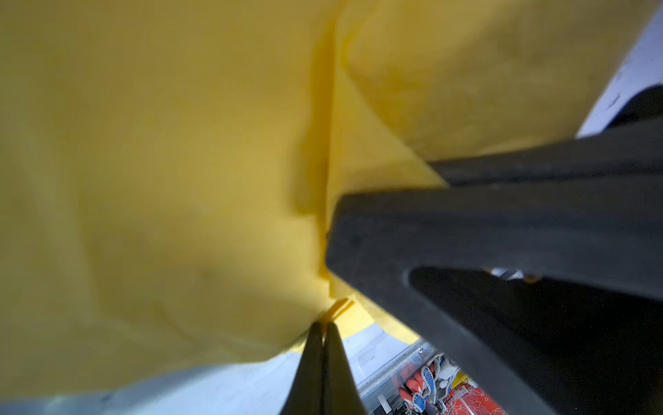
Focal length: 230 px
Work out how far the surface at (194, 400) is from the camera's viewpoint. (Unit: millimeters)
79 mm.

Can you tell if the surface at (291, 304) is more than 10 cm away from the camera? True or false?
False.

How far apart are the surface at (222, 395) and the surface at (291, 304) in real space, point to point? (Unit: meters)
0.051 m.

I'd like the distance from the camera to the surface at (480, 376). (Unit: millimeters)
48 mm.

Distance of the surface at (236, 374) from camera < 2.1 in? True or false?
False.

